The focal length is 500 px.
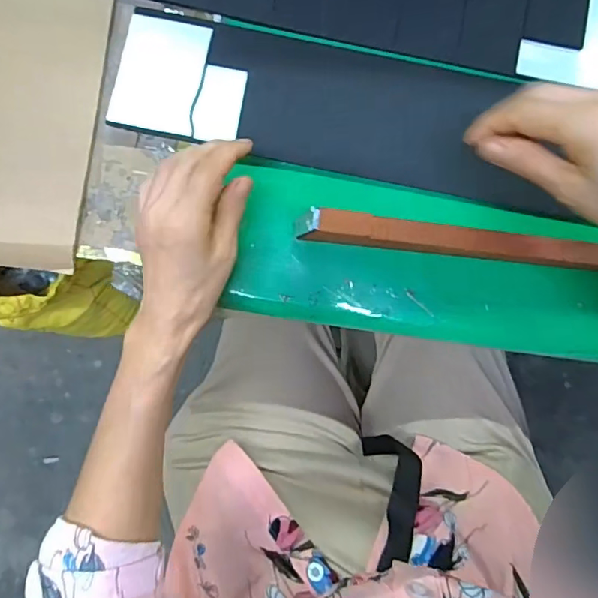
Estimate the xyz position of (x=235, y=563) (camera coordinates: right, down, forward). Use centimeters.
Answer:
(-5.2, 20.7, 43.4)

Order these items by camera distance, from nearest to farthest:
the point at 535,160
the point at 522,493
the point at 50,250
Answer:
1. the point at 535,160
2. the point at 50,250
3. the point at 522,493

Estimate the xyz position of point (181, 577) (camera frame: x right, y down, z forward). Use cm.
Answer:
(-10.3, 23.5, 46.7)

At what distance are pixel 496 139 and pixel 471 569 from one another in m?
0.312

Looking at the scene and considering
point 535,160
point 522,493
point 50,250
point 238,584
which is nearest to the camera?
point 535,160

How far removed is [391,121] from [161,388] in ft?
0.815

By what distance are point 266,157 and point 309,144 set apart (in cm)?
3.5

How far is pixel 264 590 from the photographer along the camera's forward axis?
0.411m

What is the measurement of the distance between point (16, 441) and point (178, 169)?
971 millimetres

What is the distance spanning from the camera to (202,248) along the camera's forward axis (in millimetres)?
294

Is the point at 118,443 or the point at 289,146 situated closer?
the point at 118,443

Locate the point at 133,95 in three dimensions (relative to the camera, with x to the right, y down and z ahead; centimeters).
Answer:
(-12.6, -15.5, 35.4)

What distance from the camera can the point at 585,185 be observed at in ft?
0.822

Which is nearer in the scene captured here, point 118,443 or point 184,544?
point 118,443

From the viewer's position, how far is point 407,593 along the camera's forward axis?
0.250m

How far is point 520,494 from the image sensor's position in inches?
18.51

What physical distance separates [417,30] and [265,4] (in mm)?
121

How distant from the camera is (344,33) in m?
0.363

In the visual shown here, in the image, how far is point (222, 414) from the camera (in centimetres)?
50.3

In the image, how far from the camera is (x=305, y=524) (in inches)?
16.72

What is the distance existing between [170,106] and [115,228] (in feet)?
0.333

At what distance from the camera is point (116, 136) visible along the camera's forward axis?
0.367 meters

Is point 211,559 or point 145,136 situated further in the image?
point 211,559
